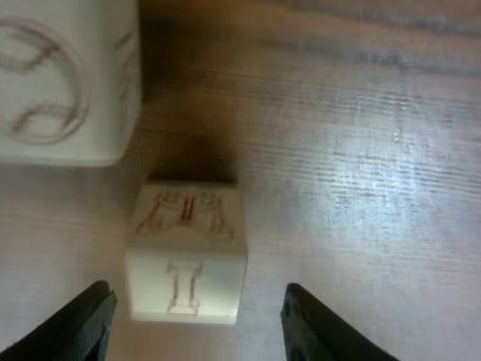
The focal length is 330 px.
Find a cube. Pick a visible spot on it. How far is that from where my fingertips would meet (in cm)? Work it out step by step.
Where the fingertips would meet: at (194, 298), depth ≈ 9.5 cm
Cube: at (185, 259), depth ≈ 8.1 cm
Forward = object depth − fingertip depth = 8.1 − 9.5 = -1.4 cm
Right of the fingertips ≈ -0.2 cm
Down from the fingertips ≈ -1.5 cm
Total distance = √(forward² + right² + down²) = √((-1.4)² + (-0.2)² + (-1.5)²) = 2.1 cm
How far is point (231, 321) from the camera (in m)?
0.092
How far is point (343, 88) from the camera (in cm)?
8.3
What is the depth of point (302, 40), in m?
0.077
